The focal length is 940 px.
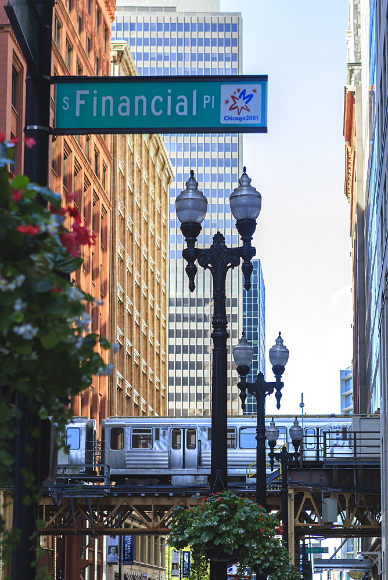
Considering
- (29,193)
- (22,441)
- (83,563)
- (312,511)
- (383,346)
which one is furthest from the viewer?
(83,563)

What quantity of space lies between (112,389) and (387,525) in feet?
140

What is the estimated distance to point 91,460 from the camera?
45.0 metres

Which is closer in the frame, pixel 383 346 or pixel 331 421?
pixel 383 346

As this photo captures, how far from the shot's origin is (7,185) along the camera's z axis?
4211 mm

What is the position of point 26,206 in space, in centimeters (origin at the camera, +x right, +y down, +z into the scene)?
(-76, -38, 427)

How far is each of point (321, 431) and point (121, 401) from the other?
32.2 meters

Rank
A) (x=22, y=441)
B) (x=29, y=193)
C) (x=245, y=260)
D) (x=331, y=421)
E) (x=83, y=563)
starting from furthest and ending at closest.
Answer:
(x=83, y=563), (x=331, y=421), (x=245, y=260), (x=22, y=441), (x=29, y=193)

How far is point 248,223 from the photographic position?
49.7 feet

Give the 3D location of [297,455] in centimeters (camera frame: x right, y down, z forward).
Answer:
(417, 664, 3791)

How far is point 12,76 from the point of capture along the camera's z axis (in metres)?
43.8

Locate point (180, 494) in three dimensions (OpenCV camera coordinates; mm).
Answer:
(-520, 8154, 37562)

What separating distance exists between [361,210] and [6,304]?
250 ft

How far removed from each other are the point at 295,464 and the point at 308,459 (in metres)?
8.32

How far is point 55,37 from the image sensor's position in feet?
182

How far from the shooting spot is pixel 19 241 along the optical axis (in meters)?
4.14

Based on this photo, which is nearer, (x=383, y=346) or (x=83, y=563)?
(x=383, y=346)

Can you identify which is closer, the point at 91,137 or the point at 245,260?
the point at 245,260

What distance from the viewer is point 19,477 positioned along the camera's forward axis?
5691 mm

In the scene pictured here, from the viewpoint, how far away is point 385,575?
2980 cm

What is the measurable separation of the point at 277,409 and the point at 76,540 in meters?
37.9

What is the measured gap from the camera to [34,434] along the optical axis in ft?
15.5

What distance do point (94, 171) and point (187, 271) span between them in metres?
51.4
